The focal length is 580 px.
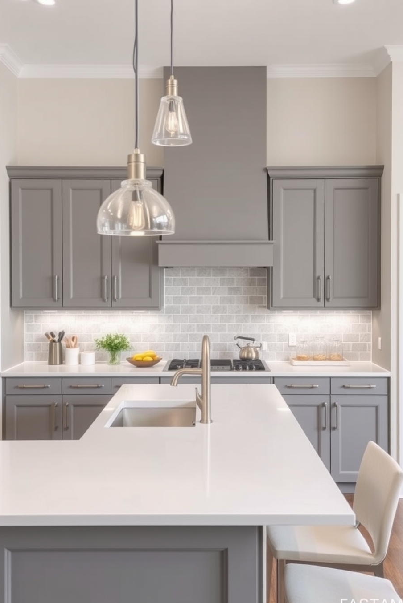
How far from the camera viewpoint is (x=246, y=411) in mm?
2836

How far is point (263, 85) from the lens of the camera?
15.1 feet

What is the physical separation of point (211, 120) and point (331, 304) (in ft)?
5.66

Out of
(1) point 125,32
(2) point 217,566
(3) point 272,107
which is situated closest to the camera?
(2) point 217,566

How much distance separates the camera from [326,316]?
4.88m

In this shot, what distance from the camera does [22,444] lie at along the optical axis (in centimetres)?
231

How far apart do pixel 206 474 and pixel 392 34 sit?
3549 millimetres

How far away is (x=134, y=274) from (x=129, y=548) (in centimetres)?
307

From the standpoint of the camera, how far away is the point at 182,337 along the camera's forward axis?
4.93 metres

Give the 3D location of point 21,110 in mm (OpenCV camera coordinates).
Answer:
(-1514, -1609, 4859)

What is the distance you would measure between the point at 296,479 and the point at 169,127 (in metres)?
1.38

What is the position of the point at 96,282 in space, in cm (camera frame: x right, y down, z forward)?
(-83, -15, 458)

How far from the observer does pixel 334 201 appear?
453 centimetres

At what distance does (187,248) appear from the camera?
445cm

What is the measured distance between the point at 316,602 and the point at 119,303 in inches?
123

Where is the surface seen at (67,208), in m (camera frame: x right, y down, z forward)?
(-1.05, -0.74, 4.56)

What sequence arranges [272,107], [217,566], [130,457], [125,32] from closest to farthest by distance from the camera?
[217,566] → [130,457] → [125,32] → [272,107]

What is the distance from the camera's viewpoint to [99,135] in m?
4.87

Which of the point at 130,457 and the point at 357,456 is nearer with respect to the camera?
the point at 130,457

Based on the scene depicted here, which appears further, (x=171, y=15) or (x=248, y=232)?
(x=248, y=232)

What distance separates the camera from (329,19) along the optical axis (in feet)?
12.6

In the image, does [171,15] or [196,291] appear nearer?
[171,15]

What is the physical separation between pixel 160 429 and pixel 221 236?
90.7 inches
